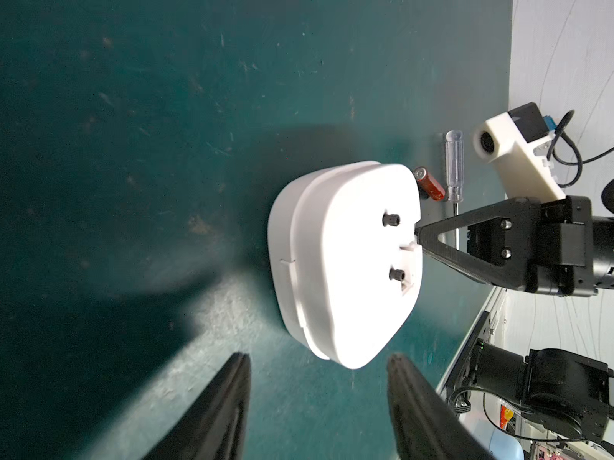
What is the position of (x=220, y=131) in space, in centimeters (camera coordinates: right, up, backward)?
(-3.4, 3.7, -10.4)

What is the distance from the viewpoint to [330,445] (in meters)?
0.175

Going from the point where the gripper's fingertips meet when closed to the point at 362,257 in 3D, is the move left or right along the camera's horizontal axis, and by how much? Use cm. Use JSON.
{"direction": "right", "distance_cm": 2.0}

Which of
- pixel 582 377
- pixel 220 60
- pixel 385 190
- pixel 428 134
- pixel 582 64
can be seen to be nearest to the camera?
pixel 220 60

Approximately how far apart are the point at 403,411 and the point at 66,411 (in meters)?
0.100

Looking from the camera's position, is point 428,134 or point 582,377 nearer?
point 428,134

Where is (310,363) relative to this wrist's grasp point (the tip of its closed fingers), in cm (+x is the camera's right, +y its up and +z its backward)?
(-0.3, -2.6, -5.8)

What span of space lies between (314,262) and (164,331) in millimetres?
60

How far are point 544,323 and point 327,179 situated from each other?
763mm

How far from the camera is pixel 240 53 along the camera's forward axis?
10.6 cm

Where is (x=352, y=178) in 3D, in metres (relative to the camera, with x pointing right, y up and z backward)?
(0.019, 0.020, -0.107)

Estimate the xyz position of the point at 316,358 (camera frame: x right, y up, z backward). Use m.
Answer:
(0.006, -0.072, -0.156)

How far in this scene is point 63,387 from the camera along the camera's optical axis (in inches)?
3.20

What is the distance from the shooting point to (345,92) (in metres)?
0.152

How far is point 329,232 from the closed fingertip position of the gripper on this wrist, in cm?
4.8

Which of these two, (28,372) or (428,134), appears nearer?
(28,372)

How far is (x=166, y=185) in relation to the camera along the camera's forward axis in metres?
0.093

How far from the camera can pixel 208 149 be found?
102 mm

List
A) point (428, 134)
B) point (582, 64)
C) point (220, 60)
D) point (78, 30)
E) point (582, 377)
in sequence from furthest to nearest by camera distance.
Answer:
point (582, 64) → point (582, 377) → point (428, 134) → point (220, 60) → point (78, 30)

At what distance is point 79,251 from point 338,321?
0.295 ft

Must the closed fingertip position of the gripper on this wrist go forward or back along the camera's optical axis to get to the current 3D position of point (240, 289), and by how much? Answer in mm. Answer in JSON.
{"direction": "forward", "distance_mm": 21}

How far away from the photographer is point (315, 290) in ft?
0.352

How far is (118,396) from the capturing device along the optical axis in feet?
0.299

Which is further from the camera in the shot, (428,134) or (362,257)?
(428,134)

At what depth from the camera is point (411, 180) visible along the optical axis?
143 mm

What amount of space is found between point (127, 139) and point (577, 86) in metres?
0.680

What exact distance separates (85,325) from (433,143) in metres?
0.272
